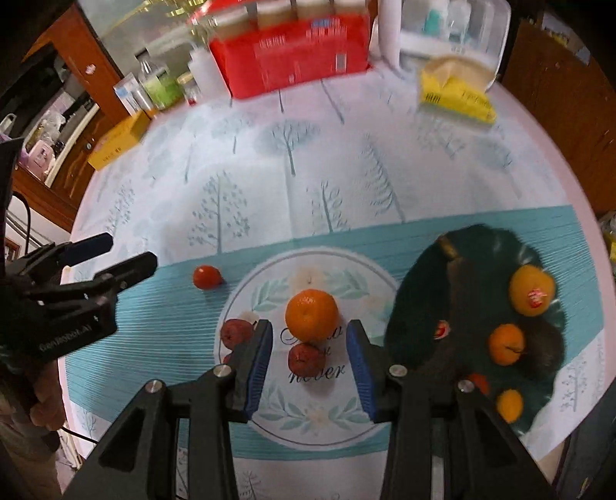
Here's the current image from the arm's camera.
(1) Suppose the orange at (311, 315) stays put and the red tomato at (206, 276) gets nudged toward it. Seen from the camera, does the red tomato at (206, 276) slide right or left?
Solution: right
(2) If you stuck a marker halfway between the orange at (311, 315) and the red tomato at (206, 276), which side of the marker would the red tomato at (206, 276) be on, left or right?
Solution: left
